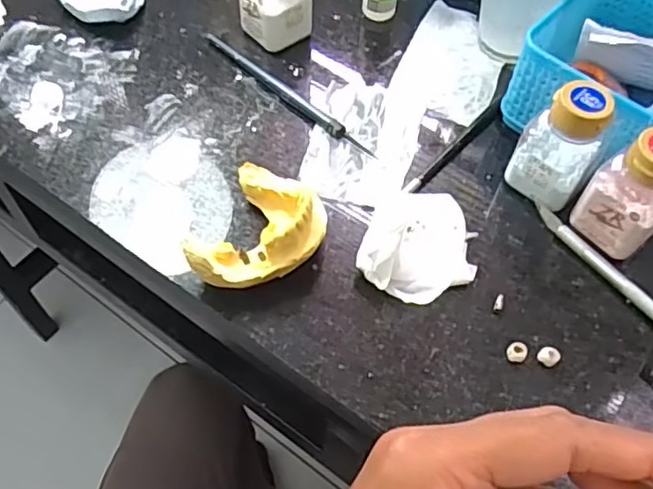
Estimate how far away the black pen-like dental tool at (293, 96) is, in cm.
41.3
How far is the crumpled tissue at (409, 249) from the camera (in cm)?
34.6
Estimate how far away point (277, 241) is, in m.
0.325
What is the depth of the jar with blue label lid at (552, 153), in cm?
35.6
